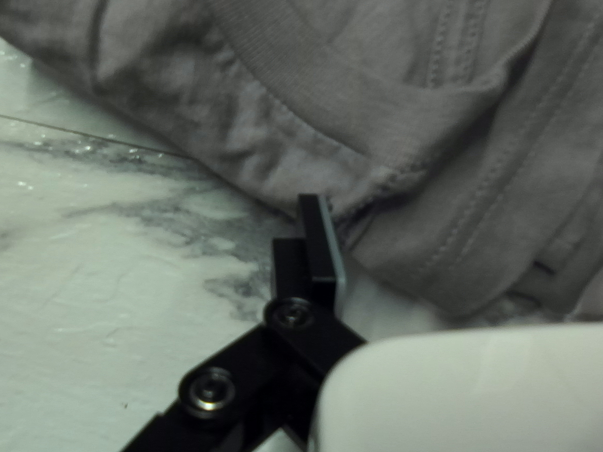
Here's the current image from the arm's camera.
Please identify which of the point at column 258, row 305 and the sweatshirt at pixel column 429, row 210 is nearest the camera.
sweatshirt at pixel column 429, row 210
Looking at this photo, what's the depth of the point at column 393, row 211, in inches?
5.6
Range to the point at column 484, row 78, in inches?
4.9
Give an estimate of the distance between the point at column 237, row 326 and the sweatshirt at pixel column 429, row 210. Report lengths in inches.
3.0
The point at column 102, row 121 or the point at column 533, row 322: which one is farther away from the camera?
point at column 533, row 322
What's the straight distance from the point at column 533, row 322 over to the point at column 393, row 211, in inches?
3.2
